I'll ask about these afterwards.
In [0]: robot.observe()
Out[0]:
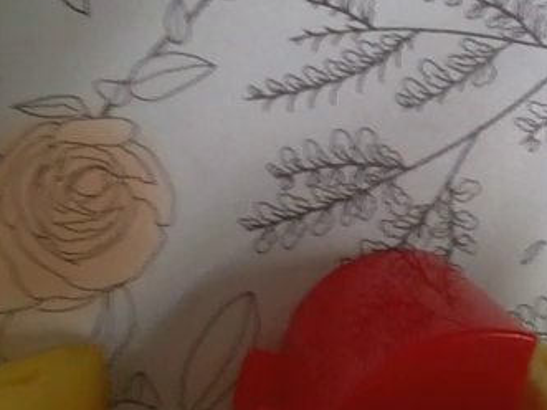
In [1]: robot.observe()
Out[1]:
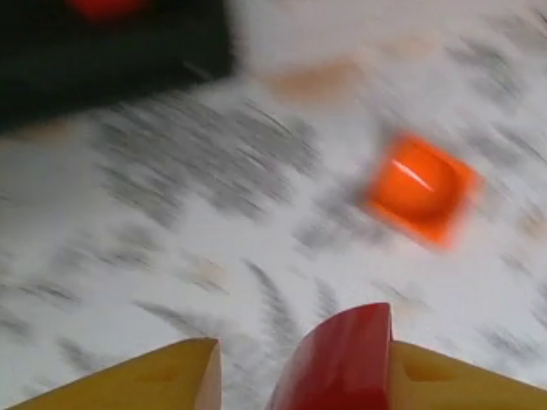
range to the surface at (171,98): 10 inches
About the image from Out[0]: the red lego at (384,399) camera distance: 3 inches
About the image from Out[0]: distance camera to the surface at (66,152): 4 inches
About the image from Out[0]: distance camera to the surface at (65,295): 4 inches
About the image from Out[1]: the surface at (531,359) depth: 10 inches
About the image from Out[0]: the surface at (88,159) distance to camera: 4 inches
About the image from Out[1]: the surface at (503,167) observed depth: 10 inches
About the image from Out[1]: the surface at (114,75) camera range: 8 inches
